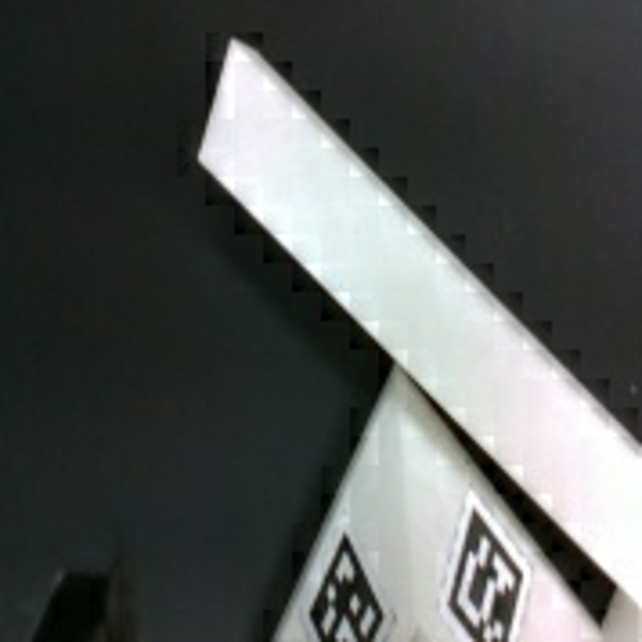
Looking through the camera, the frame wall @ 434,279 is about 15.2cm away.
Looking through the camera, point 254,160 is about 15.3cm away.
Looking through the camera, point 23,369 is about 19.8cm away.
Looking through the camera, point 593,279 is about 17.6cm away.
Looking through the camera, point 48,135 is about 18.8cm away.
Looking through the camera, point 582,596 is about 18.1cm away.
